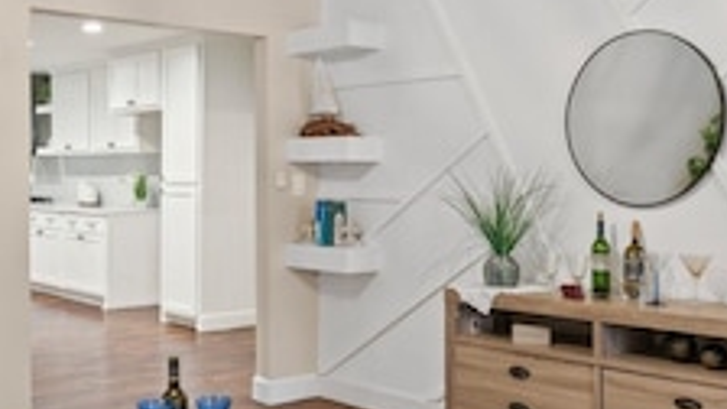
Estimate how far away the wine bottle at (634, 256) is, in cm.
380.3
